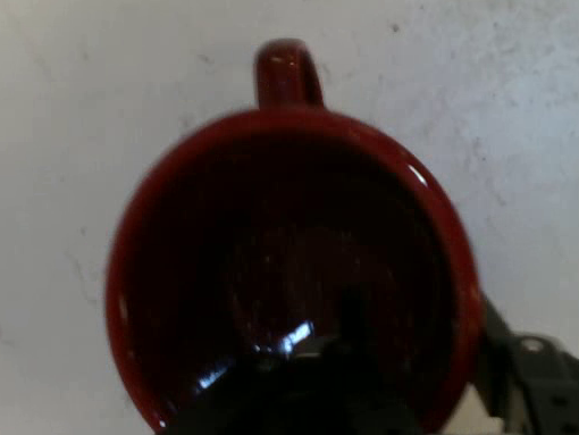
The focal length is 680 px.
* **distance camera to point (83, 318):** 283 millimetres.
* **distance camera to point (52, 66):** 290 millimetres.
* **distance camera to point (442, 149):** 254 millimetres.
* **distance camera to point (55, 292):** 286 millimetres.
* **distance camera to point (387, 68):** 260 millimetres.
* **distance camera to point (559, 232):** 244 millimetres.
